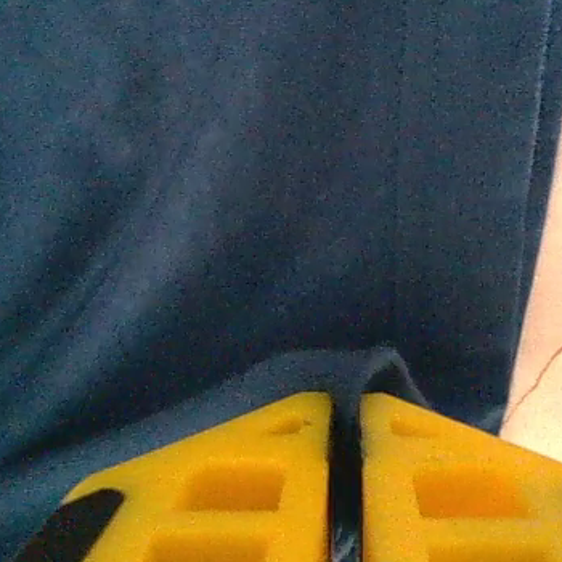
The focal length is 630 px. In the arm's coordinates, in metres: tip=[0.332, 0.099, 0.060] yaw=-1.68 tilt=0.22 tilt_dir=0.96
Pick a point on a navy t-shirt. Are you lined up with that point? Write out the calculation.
Navy t-shirt: pixel (198, 89)
Where the gripper would land: (386, 288)
Error right in the picture ~ -0.039 m
Error up in the picture ~ 0.040 m
Picture right, in the arm's axes = (cos(yaw), sin(yaw)) = (cos(-1.68), sin(-1.68)) = (-0.109, -0.994)
Picture up, in the arm's axes = (-sin(yaw), cos(yaw)) = (0.994, -0.109)
Move = error right * picture right + error up * picture up = -0.039 * (-0.109, -0.994) + 0.040 * (0.994, -0.109) = (0.044, 0.034) m
Target = tip + move = (0.332, 0.099) + (0.044, 0.034) = (0.376, 0.133) m
Length of the move = sqrt(0.044**2 + 0.034**2) = 0.056 m
Lined up (within 0.02 m)? 0.056 >= 0.02, so no
